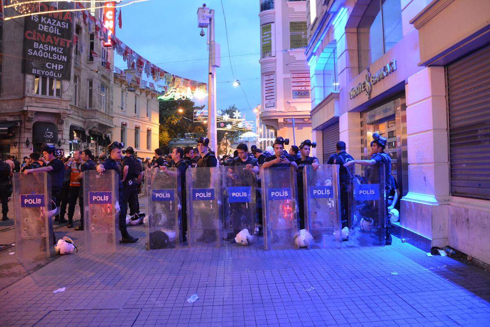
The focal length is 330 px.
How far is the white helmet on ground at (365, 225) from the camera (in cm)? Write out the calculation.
Edges: (366, 218), (366, 231)
Actual size ≈ 25.3 cm
Apparent size = 231 − 218 = 13 px
Depth = focal length × actual size / apparent size = 330 × 25.3 / 13 = 642.2 cm
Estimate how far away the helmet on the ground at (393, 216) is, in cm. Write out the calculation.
Edges: (394, 208), (394, 223)
Actual size ≈ 30.2 cm
Apparent size = 223 − 208 = 15 px
Depth = focal length × actual size / apparent size = 330 × 30.2 / 15 = 664.4 cm
